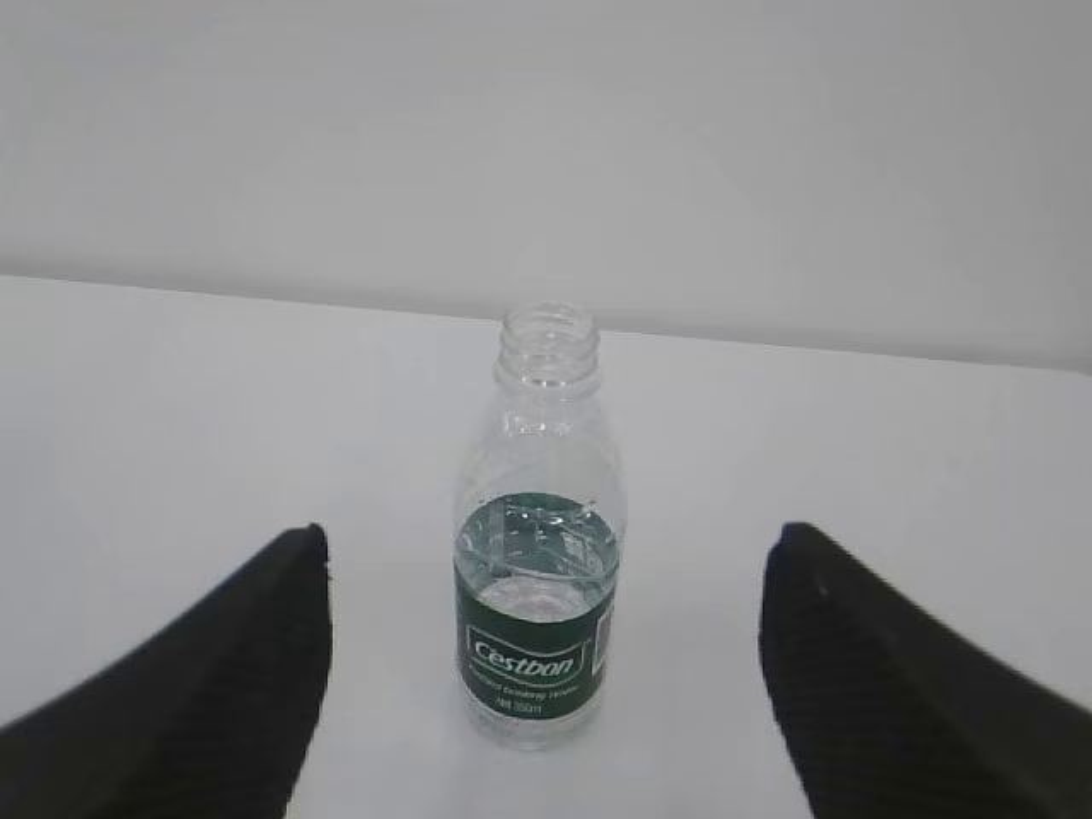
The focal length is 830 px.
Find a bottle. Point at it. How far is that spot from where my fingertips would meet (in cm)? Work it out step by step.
Where the fingertips would meet: pixel (541, 554), depth: about 12.1 cm
Bottle: pixel (540, 495), depth: about 25.8 cm
Ahead = object depth - fingertip depth = 25.8 - 12.1 = 13.7 cm
Right of the fingertips: about -0.2 cm
Down from the fingertips: about 1.1 cm
Straight-line distance = sqrt(ahead^2 + right^2 + down^2) = sqrt(13.7^2 + (-0.2)^2 + 1.1^2) = 13.7 cm
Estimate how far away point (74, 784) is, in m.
0.063
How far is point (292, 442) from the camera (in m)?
0.462
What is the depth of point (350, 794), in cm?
30.4
